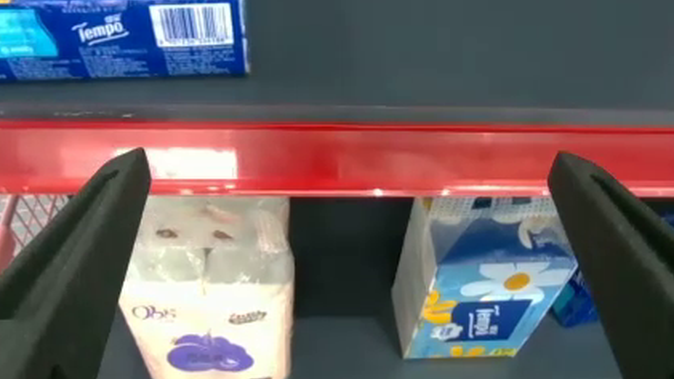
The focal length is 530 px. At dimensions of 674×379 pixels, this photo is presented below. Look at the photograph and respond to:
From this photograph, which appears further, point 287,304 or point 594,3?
point 287,304

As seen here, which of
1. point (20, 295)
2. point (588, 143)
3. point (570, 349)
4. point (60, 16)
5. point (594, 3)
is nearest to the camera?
point (20, 295)

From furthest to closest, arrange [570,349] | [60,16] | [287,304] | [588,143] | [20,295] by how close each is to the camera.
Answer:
[570,349] > [287,304] > [588,143] > [60,16] > [20,295]

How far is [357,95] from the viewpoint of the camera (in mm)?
267

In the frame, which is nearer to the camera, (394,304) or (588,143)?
(588,143)

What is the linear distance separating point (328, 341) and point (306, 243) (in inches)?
5.34

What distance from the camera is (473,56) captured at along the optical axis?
29.3 centimetres

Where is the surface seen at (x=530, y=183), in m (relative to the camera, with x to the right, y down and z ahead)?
(0.100, -0.003, 0.278)

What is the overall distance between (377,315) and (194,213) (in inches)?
11.29

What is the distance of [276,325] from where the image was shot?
1.533 feet

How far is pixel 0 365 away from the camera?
0.217ft

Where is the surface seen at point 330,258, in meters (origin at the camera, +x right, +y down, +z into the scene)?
(-0.009, 0.088, 0.669)

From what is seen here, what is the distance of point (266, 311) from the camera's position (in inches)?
17.59

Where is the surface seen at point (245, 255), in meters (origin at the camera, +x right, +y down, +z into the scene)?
(-0.077, 0.055, 0.437)

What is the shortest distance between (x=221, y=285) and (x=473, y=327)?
0.261 m

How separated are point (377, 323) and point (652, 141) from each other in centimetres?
40.2

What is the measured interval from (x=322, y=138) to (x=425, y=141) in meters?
0.051

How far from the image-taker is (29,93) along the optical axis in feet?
0.833

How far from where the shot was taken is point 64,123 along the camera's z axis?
9.84 inches

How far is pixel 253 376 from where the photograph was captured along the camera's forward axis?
52.3 centimetres

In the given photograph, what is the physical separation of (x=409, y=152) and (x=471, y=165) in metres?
0.033

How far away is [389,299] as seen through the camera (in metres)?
0.638

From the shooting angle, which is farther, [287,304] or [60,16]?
[287,304]
